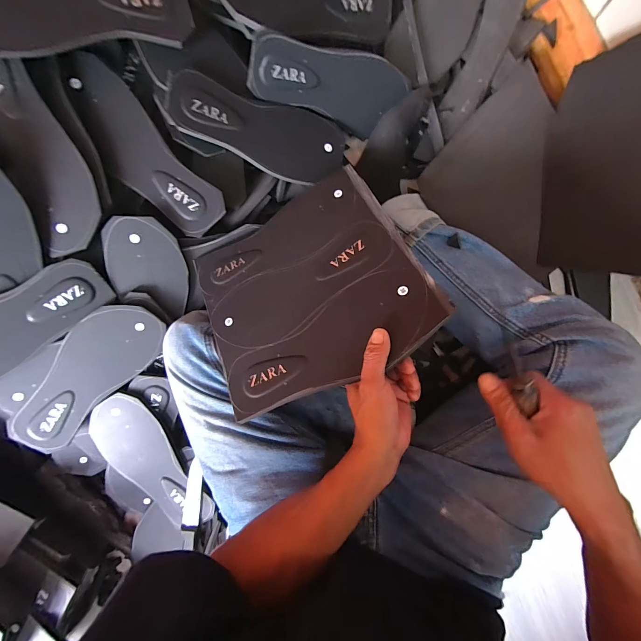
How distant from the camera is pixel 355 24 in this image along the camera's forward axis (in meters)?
0.43

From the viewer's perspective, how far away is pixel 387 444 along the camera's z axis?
11.00 inches

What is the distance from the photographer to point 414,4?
0.44 metres

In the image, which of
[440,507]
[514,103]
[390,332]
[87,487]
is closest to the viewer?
[390,332]

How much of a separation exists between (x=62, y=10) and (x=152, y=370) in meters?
0.45

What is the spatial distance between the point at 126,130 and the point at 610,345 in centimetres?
63.4

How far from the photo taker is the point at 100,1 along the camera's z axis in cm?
34.1

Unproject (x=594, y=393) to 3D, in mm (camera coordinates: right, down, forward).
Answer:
(285, 76, 311)

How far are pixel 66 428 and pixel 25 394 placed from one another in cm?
6.9

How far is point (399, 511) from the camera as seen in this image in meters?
0.37

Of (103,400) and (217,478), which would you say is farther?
(103,400)

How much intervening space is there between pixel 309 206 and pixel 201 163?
7.15 inches

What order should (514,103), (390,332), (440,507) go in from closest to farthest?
(390,332) → (440,507) → (514,103)

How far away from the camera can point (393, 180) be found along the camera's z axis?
1.522ft

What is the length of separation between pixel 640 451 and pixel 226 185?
30.67 inches

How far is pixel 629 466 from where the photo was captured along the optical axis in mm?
484

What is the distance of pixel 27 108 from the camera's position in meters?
0.35

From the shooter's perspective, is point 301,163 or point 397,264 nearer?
point 397,264

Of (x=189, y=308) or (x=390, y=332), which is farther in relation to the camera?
(x=189, y=308)

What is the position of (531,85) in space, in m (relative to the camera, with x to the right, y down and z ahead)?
(0.302, -0.336, 0.427)

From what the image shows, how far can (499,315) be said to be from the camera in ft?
1.24

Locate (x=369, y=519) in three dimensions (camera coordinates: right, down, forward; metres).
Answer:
(0.057, 0.234, 0.351)

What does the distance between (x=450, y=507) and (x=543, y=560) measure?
293 mm
